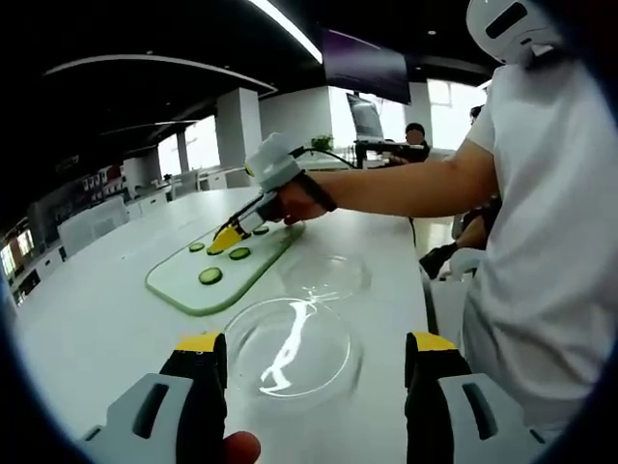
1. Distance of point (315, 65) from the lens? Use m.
The range from the camera to point (315, 65) is 3.210 m.
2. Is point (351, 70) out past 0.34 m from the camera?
Yes.
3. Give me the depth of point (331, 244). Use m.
The photo places point (331, 244) at a depth of 0.317 m.
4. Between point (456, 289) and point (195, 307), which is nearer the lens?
When point (195, 307) and point (456, 289) are compared by distance to the camera, the closer is point (195, 307).
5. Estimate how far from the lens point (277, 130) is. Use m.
From the lens, point (277, 130) is about 4.603 m away.
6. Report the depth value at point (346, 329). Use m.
Point (346, 329) sits 0.164 m from the camera.
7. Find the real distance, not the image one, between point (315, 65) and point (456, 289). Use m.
The straight-line distance between point (315, 65) and point (456, 289) is 4.681 m.
